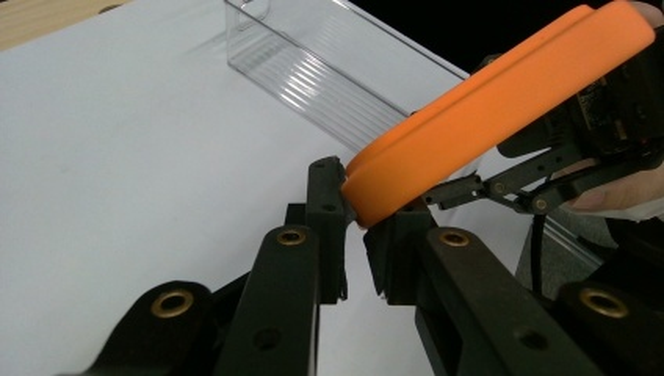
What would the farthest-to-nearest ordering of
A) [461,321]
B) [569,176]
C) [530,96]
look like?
1. [569,176]
2. [530,96]
3. [461,321]

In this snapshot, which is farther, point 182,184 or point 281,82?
point 281,82

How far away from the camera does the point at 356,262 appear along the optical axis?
11.23 inches

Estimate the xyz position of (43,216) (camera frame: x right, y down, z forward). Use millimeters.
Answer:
(-210, 21, 245)

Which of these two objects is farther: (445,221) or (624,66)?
(445,221)

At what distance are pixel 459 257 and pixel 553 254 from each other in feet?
3.759

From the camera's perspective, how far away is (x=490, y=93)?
0.083 m

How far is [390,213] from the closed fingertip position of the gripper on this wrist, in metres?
0.024

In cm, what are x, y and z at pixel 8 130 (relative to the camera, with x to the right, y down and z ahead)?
(-26.1, -4.6, 27.2)

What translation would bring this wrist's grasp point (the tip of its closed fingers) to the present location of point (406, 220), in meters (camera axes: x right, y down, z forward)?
(0.009, 0.006, -0.027)

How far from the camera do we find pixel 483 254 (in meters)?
0.072

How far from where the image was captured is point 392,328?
0.264m

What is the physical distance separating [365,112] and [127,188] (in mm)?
245

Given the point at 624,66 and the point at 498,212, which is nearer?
the point at 624,66

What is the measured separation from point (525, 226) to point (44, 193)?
0.430 metres

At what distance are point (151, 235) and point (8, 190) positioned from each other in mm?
107

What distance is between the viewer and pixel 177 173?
289 mm

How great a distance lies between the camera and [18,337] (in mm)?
207

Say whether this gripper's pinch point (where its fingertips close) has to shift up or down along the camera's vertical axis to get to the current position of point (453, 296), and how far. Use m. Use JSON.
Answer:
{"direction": "down", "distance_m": 0.018}

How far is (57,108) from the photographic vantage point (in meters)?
0.293

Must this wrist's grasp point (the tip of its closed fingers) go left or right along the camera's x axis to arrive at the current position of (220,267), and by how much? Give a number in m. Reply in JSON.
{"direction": "left", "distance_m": 0.095}

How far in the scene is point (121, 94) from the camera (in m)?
0.316

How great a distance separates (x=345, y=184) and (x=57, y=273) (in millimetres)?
241

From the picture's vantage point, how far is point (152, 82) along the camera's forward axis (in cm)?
33.3

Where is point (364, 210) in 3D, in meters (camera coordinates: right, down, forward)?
(0.009, 0.006, 0.091)

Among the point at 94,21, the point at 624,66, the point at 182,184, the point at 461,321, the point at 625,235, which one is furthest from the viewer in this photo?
the point at 94,21

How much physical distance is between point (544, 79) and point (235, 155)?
0.885ft
